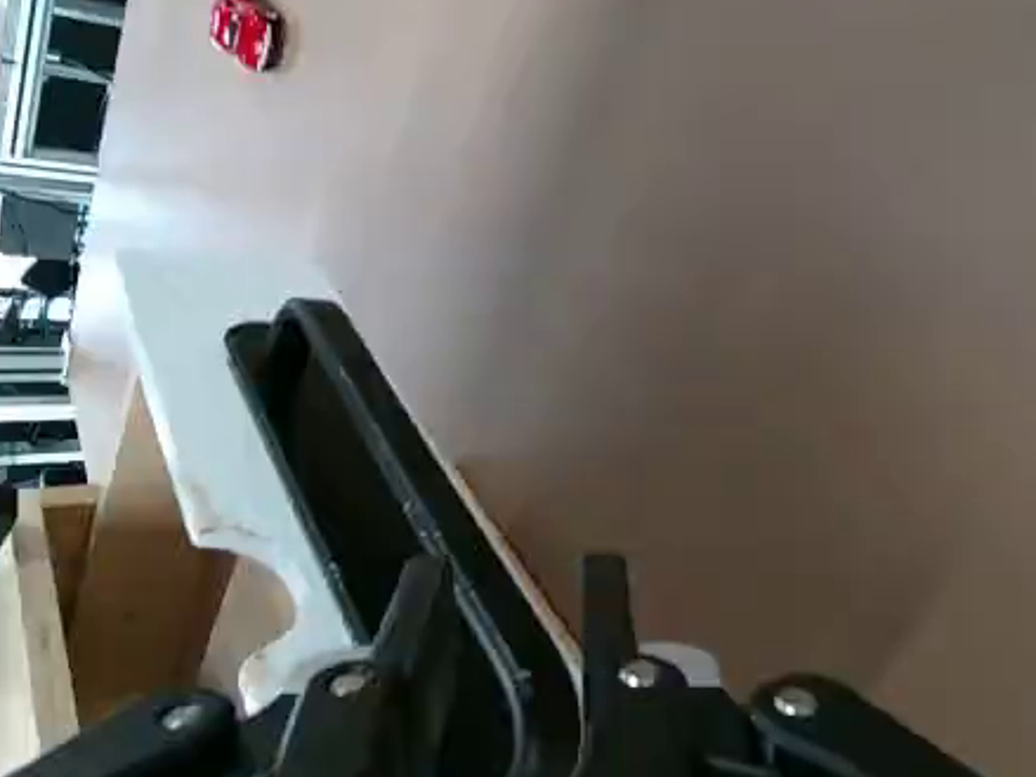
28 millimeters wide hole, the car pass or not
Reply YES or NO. NO.
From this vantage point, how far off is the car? ~731 millimeters.
